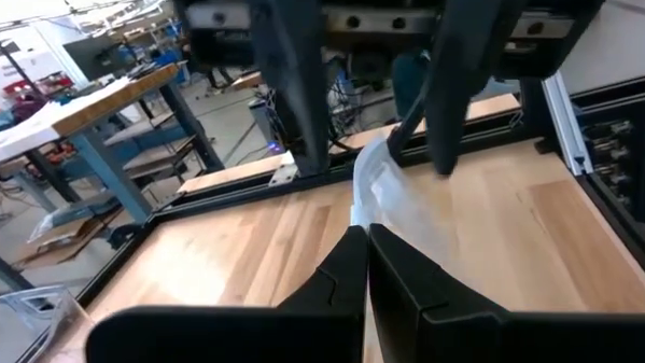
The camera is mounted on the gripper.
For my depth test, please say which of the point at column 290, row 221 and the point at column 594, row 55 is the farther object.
the point at column 594, row 55
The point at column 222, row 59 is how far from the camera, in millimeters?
171 mm
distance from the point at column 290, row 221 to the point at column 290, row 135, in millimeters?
139 mm
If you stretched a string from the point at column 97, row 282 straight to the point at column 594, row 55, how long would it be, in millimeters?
2992 mm
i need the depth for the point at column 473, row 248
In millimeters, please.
374 mm
